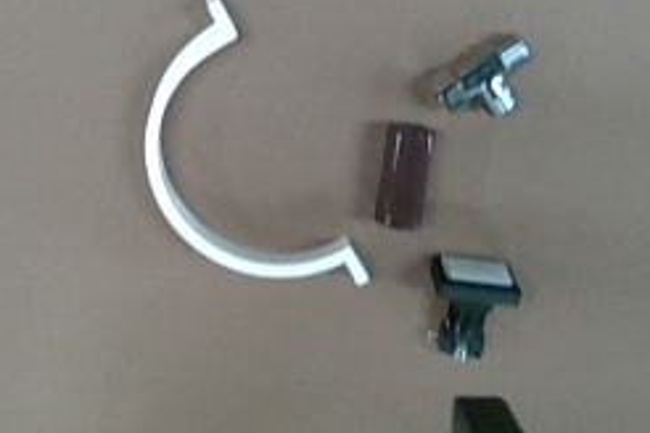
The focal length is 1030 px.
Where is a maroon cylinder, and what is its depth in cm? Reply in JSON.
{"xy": [408, 146], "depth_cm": 61.0}
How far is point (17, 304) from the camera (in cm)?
66.2
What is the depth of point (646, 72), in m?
0.63
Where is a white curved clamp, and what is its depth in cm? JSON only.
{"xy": [220, 252], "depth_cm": 63.1}
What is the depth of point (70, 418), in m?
0.68
